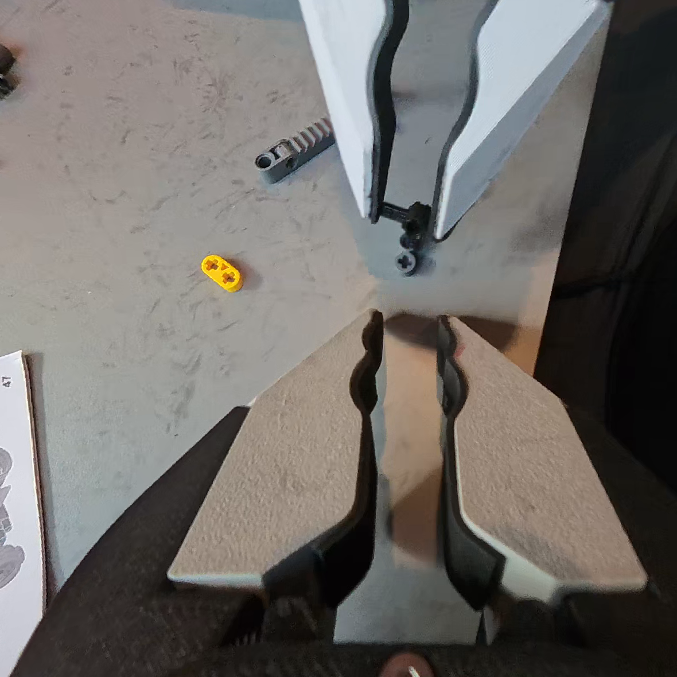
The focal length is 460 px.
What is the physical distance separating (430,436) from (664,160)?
21.7 cm

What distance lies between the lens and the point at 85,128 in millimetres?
204

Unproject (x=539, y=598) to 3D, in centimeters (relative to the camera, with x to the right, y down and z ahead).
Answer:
(2.8, 3.6, 5.8)

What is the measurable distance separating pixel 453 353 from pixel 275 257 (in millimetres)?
86

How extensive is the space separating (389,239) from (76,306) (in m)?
0.113

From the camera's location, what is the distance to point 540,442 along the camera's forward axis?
0.080 m

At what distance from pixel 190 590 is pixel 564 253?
0.809ft

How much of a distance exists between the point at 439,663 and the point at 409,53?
0.203 metres

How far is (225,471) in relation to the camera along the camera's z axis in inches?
3.27

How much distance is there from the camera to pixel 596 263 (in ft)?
0.774

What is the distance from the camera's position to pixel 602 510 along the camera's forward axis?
6.6 centimetres

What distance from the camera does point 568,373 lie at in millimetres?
230

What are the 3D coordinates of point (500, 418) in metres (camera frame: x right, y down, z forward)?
(0.033, 0.016, 0.087)

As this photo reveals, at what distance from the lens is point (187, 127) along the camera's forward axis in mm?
196

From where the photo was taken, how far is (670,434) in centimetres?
16.3

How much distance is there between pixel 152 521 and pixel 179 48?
0.199 metres

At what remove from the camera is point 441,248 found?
0.525 feet

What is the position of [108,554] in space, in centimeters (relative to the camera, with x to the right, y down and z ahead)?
(-3.2, 3.2, 7.2)
